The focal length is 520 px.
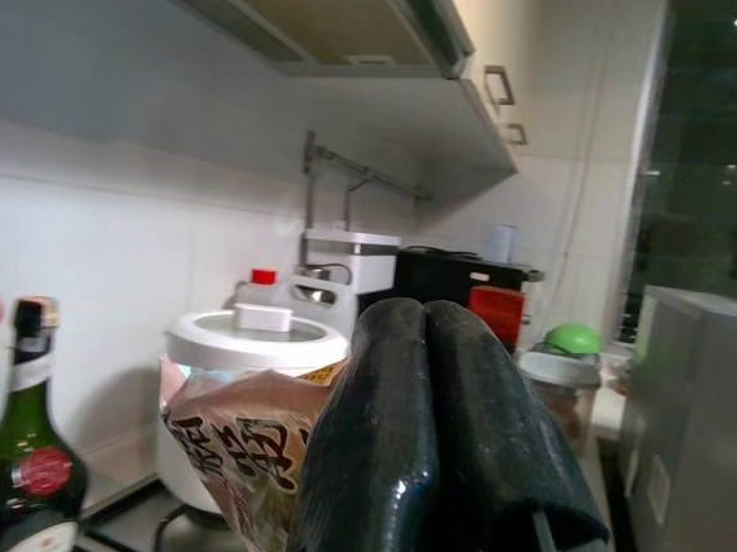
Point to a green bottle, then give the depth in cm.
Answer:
(22,443), 38.0 cm

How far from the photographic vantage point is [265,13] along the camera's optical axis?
1.910 ft

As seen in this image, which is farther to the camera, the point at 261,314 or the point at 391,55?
the point at 391,55

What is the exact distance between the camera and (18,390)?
14.87 inches

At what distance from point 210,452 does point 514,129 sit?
1.046 metres

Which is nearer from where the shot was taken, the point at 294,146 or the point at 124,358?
the point at 124,358

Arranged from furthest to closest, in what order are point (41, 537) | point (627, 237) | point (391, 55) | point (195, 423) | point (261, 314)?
point (627, 237) → point (391, 55) → point (261, 314) → point (41, 537) → point (195, 423)

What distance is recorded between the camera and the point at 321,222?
98.6cm

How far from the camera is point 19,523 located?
1.197 feet

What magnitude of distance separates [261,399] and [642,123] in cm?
141.7

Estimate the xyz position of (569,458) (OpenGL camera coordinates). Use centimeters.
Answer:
(2.4, -2.2, -6.1)

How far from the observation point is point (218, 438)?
0.126m

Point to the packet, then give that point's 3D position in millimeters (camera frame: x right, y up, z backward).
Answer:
(250, 455), at (-28, -43, -122)

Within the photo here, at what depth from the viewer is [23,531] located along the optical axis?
0.366m

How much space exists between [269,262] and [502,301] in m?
0.443

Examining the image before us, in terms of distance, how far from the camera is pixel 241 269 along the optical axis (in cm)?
78.6

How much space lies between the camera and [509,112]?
38.79 inches

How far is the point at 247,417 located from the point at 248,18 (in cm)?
60.1

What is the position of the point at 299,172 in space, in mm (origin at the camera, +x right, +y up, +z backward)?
(-121, 179, -888)
